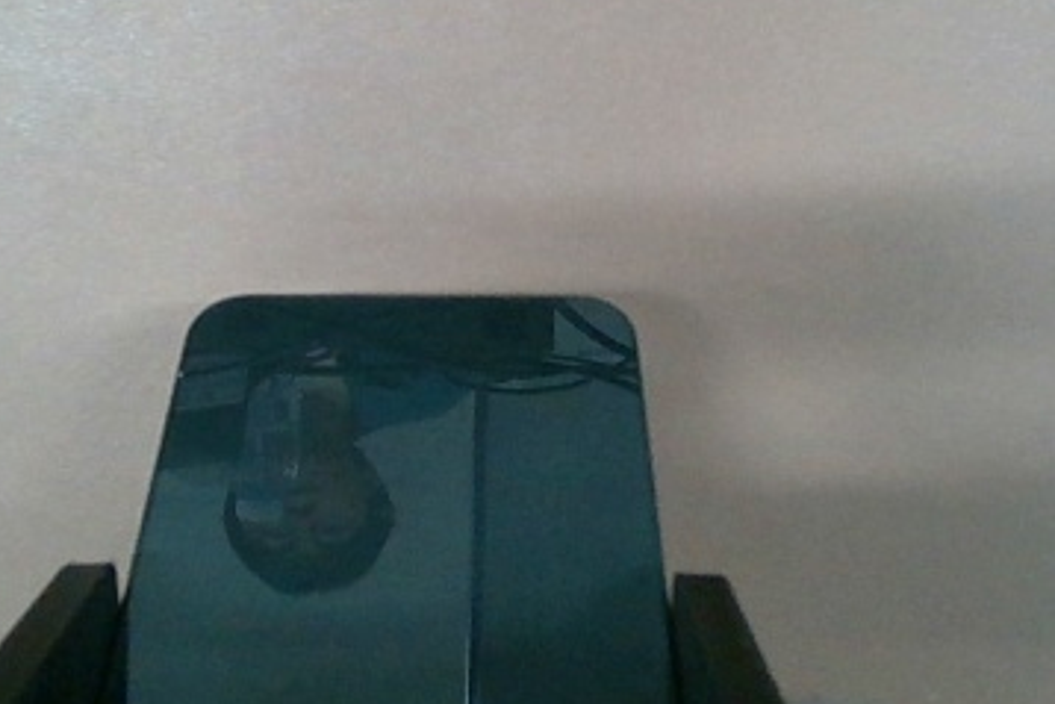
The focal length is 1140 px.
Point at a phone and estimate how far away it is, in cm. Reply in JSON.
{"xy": [396, 622], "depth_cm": 14.1}
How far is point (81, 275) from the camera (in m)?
0.214
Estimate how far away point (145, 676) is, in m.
0.139
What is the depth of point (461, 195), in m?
0.212
